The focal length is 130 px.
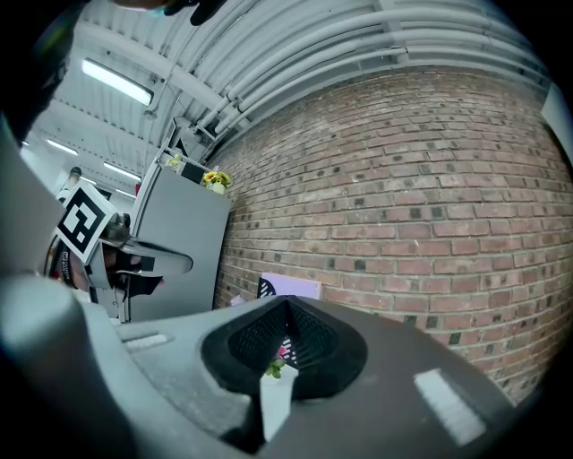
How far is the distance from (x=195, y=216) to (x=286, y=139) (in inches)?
31.56

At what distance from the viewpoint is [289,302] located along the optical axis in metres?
0.10

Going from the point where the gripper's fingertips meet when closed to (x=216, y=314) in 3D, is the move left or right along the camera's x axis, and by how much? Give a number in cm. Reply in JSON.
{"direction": "left", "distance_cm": 3.6}

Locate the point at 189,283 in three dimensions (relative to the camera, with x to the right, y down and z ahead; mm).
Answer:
(-564, 319, 653)

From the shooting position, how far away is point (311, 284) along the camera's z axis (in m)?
0.44

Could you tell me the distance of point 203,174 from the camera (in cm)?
73.7

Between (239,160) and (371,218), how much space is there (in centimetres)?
128.0

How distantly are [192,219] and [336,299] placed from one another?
826mm

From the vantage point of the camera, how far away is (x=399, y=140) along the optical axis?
0.43 meters

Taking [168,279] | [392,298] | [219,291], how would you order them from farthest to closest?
[219,291], [168,279], [392,298]

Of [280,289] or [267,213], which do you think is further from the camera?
[267,213]

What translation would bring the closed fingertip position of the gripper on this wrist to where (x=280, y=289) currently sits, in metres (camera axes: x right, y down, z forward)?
(-0.017, 0.177, 0.382)

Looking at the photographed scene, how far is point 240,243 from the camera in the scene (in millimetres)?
845

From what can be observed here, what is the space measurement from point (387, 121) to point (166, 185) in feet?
3.88

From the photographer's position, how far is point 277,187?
78.4 centimetres

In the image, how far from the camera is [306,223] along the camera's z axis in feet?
1.98

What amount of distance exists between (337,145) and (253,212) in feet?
2.04

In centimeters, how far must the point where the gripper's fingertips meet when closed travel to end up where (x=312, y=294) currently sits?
37.5

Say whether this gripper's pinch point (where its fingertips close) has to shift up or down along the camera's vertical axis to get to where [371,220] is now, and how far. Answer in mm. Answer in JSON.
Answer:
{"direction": "up", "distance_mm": 84}

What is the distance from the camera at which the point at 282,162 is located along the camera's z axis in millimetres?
824

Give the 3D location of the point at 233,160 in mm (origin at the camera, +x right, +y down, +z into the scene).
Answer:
(-588, -748, 1336)

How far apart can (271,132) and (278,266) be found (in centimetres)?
111.0

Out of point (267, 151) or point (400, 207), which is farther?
point (267, 151)

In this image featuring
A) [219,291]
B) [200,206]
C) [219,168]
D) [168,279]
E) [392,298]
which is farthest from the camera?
[219,168]

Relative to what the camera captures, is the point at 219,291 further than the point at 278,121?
No

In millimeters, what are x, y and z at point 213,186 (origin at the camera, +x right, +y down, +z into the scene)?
(-495, -280, 828)

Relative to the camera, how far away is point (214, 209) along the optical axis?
811 mm
